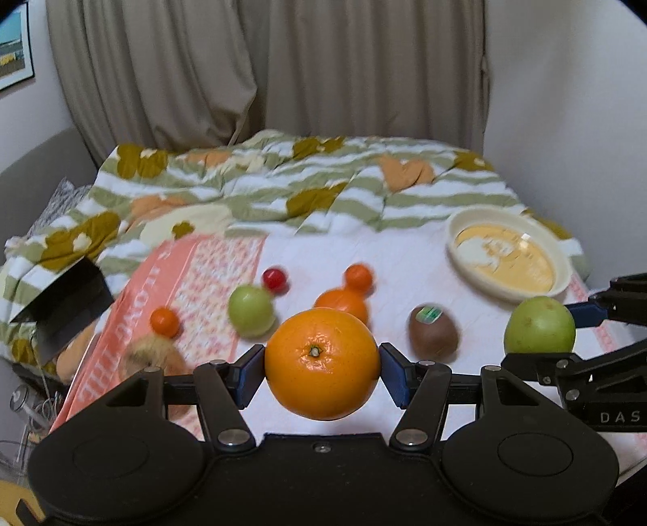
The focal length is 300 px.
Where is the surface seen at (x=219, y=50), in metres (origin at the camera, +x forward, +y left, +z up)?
(0.957, 0.443, 0.999)

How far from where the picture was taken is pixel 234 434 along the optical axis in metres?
0.063

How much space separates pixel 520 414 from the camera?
6.2 centimetres

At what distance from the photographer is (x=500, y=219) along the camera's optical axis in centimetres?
42.4

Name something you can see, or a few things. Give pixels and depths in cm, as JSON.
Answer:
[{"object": "striped quilt", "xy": [307, 186], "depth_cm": 94.4}, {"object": "wrinkled apple", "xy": [150, 356], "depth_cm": 24.2}, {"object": "kiwi", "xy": [434, 334], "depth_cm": 26.7}, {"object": "pink flowered cloth", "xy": [194, 291], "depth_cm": 37.7}, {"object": "black box", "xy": [65, 304], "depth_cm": 63.4}]

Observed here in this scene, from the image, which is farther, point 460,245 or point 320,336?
point 460,245

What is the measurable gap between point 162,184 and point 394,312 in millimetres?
971

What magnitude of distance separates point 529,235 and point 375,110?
1172 millimetres

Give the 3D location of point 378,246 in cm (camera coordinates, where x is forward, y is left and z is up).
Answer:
(41.9, -7.8, 5.1)

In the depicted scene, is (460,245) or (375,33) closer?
(460,245)

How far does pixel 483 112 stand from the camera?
112.9 cm

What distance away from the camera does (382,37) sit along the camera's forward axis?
1.009 meters

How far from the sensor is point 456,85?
114.6 centimetres

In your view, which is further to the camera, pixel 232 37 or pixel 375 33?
pixel 375 33

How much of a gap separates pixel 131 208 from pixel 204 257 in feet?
2.239

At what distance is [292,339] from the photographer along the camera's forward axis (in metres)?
0.133

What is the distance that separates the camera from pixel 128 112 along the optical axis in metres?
1.115

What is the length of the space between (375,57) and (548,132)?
81.8 cm
